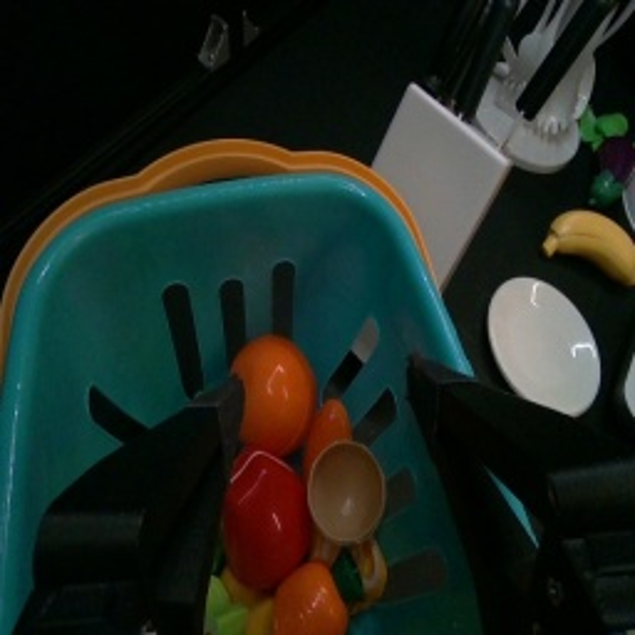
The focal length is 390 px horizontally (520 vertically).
Is the surface at column 477, row 197 less than 0.2 meters from the camera?
(A) Yes (B) No
Answer: (B) No
Give the 3D distance separating the surface at column 420, row 105 and the surface at column 611, row 212.
(A) 0.290 meters (B) 0.609 meters
Answer: (A) 0.290 meters
Estimate how far from the lens the surface at column 415, row 105 is.
(A) 0.526 meters (B) 0.258 meters (C) 0.368 meters
Answer: (B) 0.258 meters
